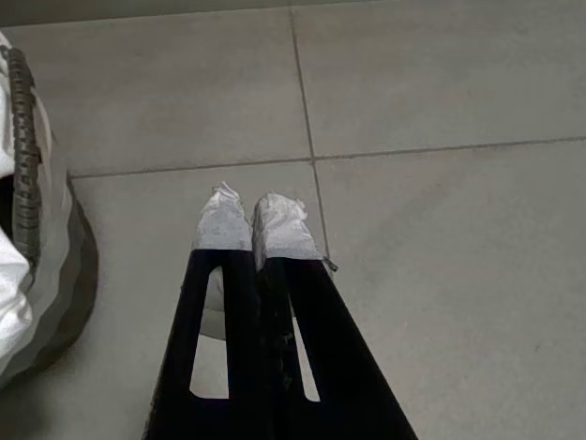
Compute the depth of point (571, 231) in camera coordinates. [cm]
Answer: 78.9 centimeters
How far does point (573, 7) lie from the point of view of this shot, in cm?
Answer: 89.8 centimeters
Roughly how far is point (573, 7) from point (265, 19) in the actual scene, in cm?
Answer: 41.9 centimeters
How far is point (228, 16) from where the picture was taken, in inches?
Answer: 33.0 inches
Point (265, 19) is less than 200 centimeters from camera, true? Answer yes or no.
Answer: Yes
